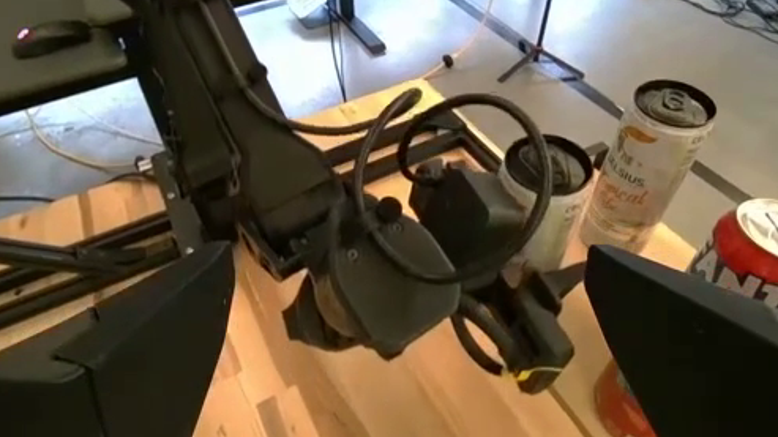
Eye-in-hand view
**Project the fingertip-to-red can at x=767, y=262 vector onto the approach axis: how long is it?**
18 centimeters

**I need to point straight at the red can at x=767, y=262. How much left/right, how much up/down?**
right by 23 centimeters, down by 10 centimeters

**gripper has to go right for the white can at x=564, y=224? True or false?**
true

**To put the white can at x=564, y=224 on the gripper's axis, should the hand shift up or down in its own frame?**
down

